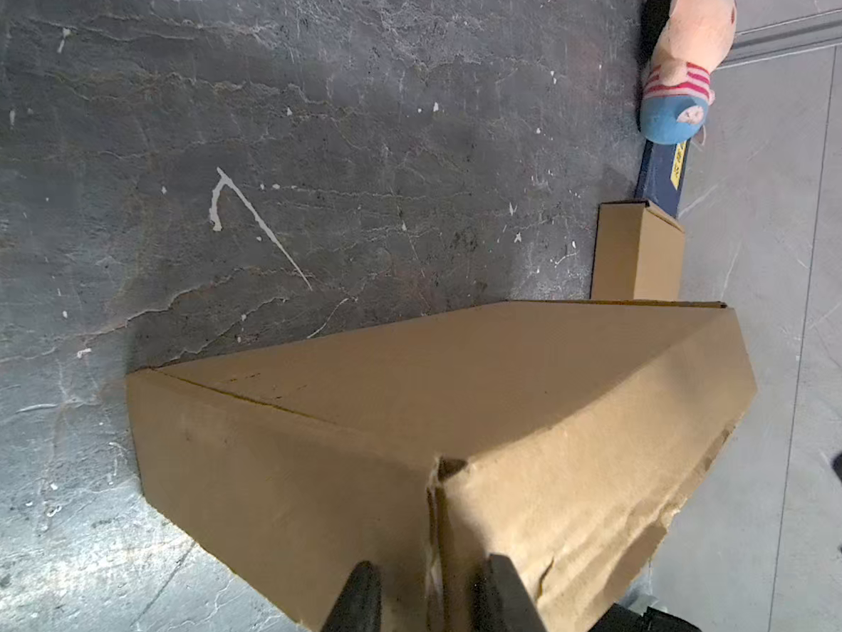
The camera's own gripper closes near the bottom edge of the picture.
Moving straight along its axis, the tool tip reaches the level of the box at [486, 415] after 3cm.
To line up with the box at [486, 415], the gripper must shift right.
